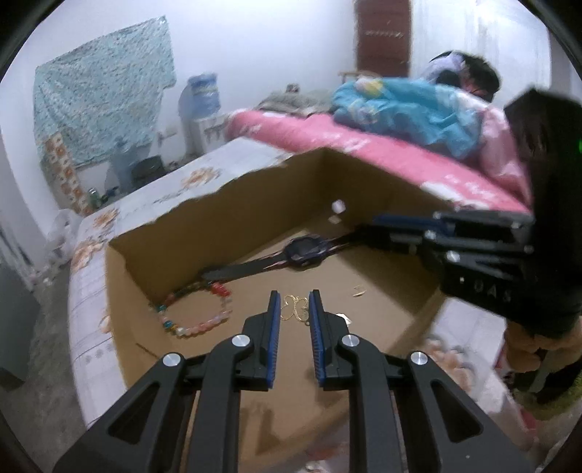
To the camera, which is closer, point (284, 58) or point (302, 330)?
point (302, 330)

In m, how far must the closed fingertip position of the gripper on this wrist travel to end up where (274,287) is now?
0.132

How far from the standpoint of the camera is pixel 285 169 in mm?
265

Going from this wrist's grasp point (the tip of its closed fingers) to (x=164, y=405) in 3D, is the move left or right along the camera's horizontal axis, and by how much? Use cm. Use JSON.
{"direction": "left", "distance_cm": 3.7}

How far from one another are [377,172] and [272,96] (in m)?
0.751

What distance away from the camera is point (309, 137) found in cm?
53.2

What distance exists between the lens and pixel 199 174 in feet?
1.662

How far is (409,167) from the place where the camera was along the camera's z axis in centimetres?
41.6

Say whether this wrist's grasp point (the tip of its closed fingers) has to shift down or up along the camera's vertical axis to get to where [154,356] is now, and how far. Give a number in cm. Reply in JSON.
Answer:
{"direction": "down", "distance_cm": 5.7}

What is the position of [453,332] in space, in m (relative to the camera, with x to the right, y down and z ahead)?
(0.193, 0.104, 0.201)

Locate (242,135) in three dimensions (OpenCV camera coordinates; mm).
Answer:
(-171, -382, 701)

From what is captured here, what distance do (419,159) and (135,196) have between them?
735 millimetres

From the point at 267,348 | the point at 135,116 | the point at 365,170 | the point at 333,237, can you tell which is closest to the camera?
the point at 267,348

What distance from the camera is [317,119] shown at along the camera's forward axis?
669 millimetres

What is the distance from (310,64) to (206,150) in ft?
4.953

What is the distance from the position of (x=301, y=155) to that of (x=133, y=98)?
1.905 meters

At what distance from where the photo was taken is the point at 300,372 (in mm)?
190

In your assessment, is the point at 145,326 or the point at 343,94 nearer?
the point at 145,326

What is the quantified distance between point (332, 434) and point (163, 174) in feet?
5.907

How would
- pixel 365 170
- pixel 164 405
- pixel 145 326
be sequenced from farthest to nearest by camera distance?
1. pixel 365 170
2. pixel 145 326
3. pixel 164 405

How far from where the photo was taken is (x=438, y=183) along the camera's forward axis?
0.367m

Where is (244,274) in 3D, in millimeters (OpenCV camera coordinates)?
(-58, 36, 272)

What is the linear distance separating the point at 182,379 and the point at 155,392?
0.011 m

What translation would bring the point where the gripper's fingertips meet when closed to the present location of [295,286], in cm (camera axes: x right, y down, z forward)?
(0.5, 1.4, 13.0)

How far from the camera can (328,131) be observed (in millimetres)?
575

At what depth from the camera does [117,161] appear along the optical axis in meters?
1.323
